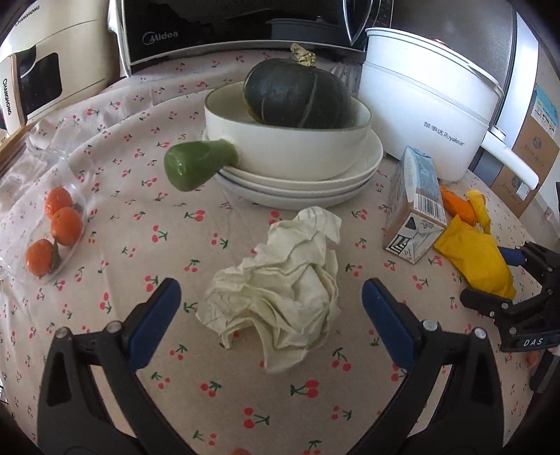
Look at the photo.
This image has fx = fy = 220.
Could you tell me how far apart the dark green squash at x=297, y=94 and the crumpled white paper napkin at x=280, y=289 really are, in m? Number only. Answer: 0.134
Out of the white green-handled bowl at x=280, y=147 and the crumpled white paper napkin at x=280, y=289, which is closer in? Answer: crumpled white paper napkin
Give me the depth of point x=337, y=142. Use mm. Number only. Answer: 129
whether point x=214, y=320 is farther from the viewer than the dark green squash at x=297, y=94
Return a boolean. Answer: false
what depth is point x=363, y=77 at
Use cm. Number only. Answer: 23.6
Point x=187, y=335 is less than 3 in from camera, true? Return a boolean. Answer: false
